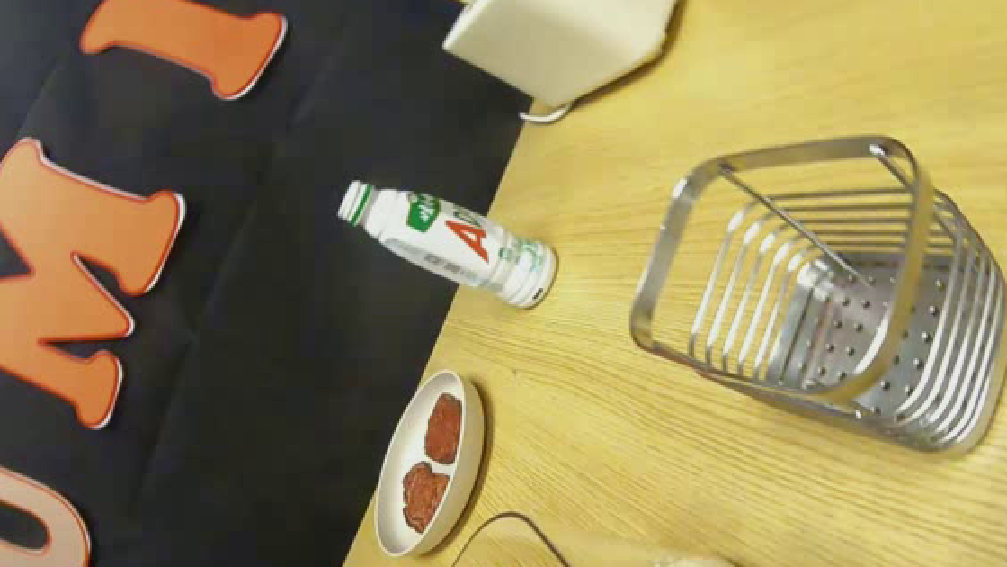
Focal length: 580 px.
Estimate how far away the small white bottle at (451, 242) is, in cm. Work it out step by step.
True span ~ 18.3 cm
Edges: (343, 196), (552, 285)
Span in pixels = sqrt((552 - 343)**2 + (285 - 196)**2) = 227 px
Distance from the camera = focal length * true span / span in pixels = 580 * 18.3 / 227 = 46.8 cm
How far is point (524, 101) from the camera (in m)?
0.795
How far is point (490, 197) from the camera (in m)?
0.809
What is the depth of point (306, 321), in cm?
76.9
